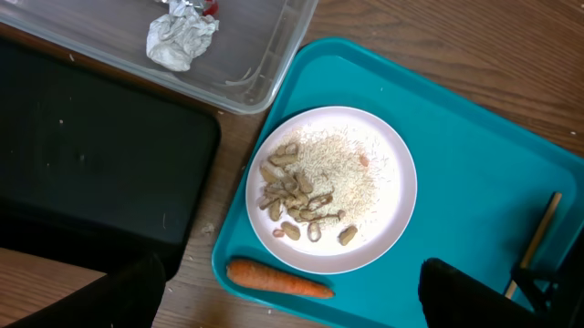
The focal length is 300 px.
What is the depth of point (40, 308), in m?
0.327
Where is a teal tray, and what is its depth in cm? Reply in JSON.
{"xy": [491, 169], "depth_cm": 35.4}
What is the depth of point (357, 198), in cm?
33.1
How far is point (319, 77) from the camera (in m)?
0.312
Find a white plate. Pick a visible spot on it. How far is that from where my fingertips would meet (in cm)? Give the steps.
Where the fingertips would meet: pixel (289, 269), depth ≈ 9.5 cm
White plate: pixel (325, 258), depth ≈ 34.2 cm
Ahead = object depth − fingertip depth = 34.2 − 9.5 = 24.7 cm
Right of the fingertips ≈ 3.8 cm
Down from the fingertips ≈ 7.4 cm
Distance = √(ahead² + right² + down²) = √(24.7² + 3.8² + 7.4²) = 26.1 cm
